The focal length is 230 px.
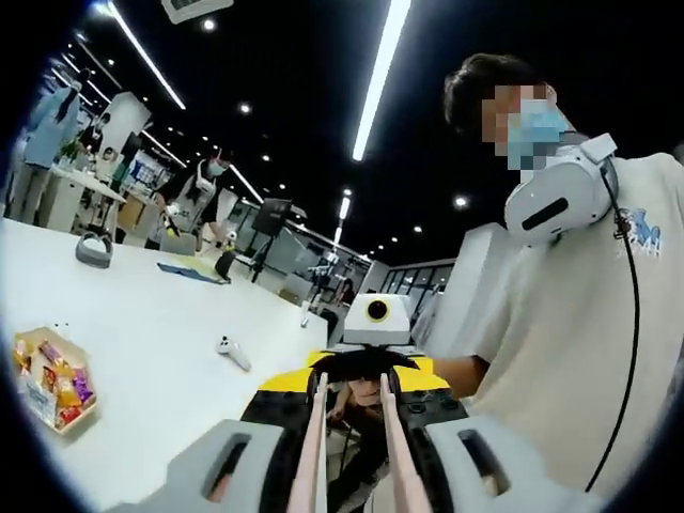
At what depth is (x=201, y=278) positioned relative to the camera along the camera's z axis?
108.3 centimetres

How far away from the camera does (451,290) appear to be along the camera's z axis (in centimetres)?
275.8

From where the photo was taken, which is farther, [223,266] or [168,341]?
[223,266]

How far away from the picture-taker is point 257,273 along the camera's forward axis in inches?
80.06

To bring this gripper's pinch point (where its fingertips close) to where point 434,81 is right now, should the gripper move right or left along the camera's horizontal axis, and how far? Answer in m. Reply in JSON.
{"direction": "right", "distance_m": 0.761}

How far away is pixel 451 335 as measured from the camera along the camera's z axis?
7.361 ft

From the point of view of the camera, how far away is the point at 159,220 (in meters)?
1.093

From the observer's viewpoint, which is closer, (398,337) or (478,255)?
(398,337)

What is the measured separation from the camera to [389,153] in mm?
2738

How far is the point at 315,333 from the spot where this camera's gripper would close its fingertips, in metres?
1.213

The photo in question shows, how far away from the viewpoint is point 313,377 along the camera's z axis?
0.313 feet

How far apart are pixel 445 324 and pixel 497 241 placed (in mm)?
1192

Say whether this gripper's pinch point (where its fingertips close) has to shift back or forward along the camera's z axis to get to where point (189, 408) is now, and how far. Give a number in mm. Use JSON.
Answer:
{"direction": "forward", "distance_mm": 149}

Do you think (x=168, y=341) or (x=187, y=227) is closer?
(x=168, y=341)

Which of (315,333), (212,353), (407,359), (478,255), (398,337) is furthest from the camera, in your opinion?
(478,255)

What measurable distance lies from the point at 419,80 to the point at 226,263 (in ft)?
7.242

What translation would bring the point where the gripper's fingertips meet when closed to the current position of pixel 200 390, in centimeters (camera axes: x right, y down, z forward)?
(-31.0, 21.7, 21.9)

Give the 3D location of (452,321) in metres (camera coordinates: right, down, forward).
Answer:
(1.205, 0.670, 2.371)

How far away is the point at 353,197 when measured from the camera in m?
4.362

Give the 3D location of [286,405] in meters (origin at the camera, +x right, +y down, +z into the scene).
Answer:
(-0.023, 0.052, 0.069)

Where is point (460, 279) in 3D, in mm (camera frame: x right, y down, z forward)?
(1427, 206, 2649)

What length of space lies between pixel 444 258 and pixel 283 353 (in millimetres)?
4776

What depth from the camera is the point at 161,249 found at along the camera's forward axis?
111.7cm

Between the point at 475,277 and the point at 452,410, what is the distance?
2650 mm

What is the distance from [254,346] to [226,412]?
38.7 cm

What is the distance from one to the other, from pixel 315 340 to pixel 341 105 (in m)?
2.540

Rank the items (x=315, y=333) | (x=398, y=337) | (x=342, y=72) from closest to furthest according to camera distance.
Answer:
1. (x=398, y=337)
2. (x=315, y=333)
3. (x=342, y=72)
